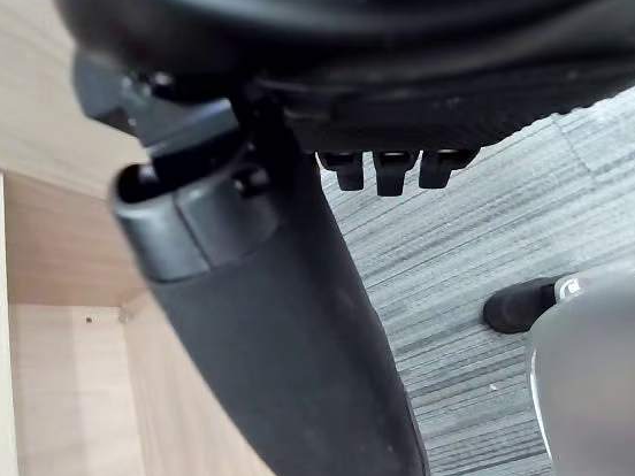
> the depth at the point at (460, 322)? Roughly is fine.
~563 millimeters
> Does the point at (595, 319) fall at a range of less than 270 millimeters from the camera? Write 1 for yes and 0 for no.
1
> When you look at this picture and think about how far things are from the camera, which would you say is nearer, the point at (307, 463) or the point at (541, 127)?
the point at (307, 463)
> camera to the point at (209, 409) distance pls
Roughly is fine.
~671 millimeters
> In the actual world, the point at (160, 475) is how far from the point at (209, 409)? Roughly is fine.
~176 millimeters
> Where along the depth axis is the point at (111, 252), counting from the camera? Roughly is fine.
~595 millimeters
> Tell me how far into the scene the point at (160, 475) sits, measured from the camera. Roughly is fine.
~698 millimeters
